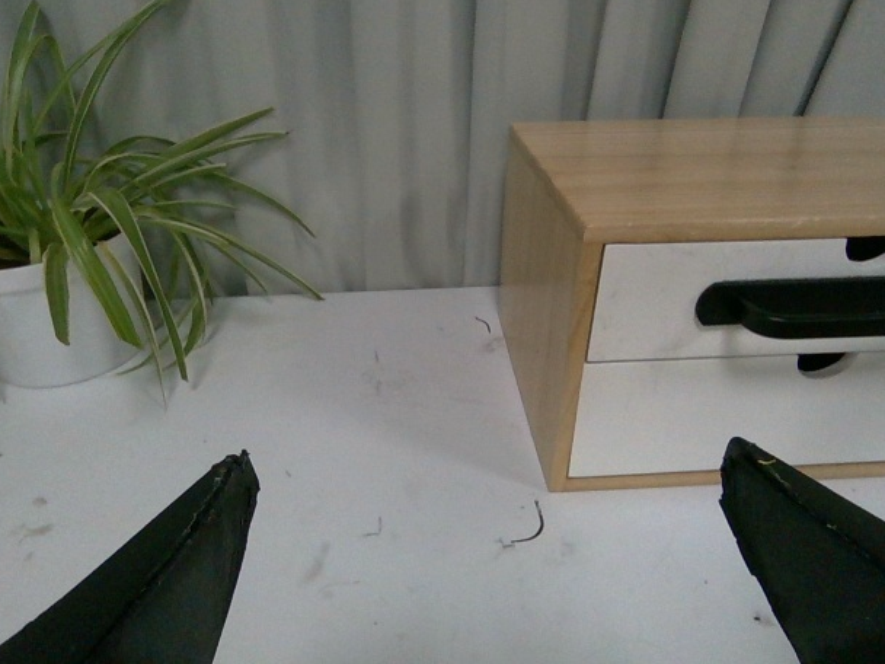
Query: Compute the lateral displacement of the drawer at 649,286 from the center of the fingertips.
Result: right 12.4 cm
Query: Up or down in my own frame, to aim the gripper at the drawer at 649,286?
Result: down
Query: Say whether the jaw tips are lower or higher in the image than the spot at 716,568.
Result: higher
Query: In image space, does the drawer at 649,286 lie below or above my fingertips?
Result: above
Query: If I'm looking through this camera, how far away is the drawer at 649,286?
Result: 33.4 cm
